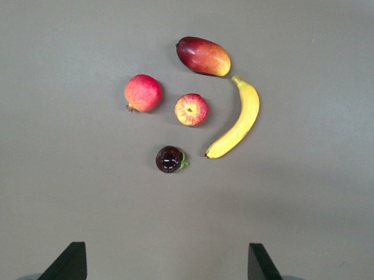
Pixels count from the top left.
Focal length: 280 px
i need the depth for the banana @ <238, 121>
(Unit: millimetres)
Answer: 600 mm
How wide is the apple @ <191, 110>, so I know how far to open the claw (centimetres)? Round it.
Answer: 7 cm
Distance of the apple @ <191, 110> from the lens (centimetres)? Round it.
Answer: 57 cm
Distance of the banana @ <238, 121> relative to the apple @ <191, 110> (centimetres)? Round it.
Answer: 11 cm
